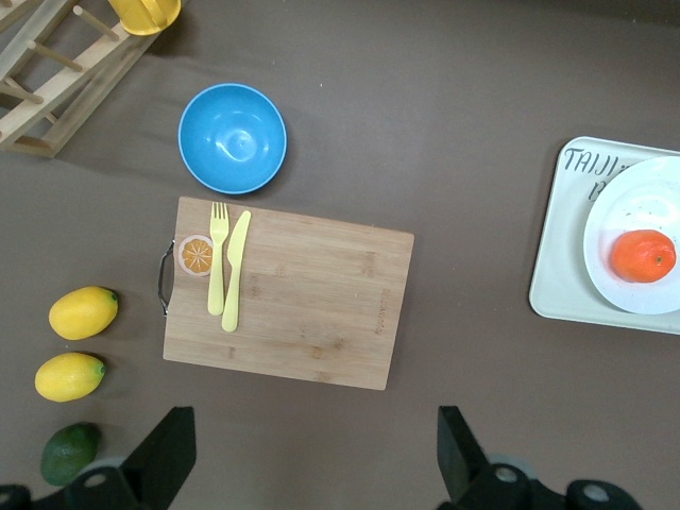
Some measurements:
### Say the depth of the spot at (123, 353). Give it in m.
0.607 m

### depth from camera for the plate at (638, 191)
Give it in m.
0.601 m

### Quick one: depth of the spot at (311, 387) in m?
0.626 m

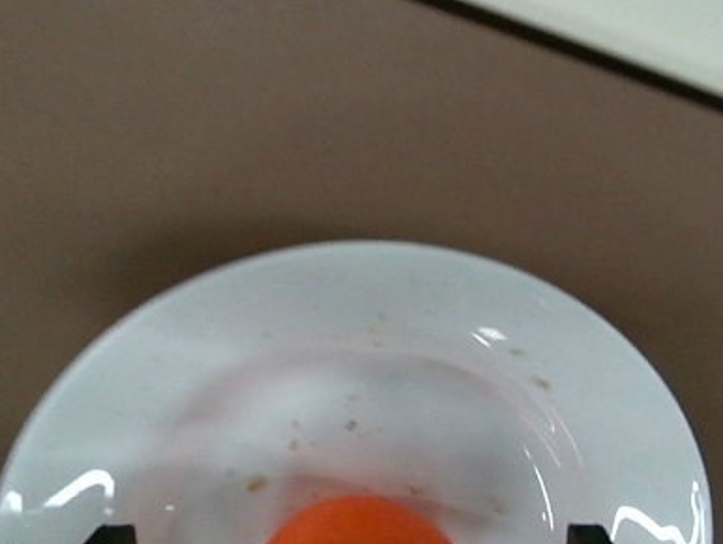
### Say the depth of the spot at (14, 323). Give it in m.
0.238 m

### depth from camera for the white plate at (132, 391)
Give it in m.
0.225 m

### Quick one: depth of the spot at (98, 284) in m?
0.236 m

